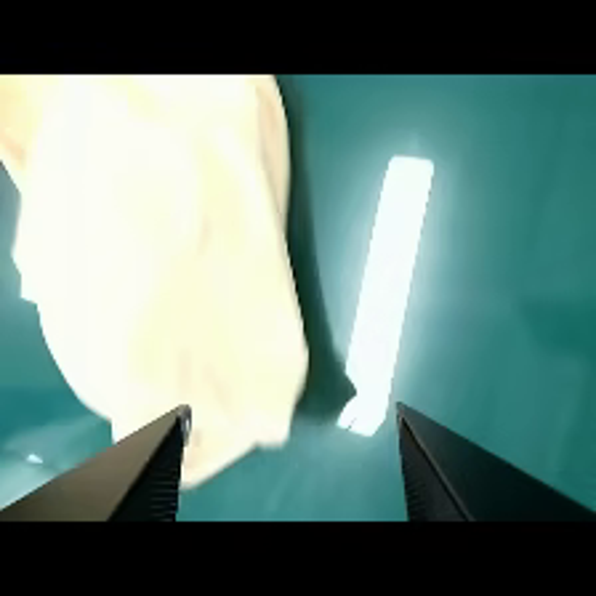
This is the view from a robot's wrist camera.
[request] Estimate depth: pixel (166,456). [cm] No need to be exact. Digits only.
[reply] 15
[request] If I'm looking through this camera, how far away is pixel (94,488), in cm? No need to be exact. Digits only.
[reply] 12
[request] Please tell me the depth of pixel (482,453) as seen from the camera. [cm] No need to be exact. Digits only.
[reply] 13
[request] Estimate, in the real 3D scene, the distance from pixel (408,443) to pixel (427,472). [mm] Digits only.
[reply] 14
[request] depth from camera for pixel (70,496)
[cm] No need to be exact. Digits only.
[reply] 11
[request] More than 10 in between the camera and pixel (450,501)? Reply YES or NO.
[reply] NO.
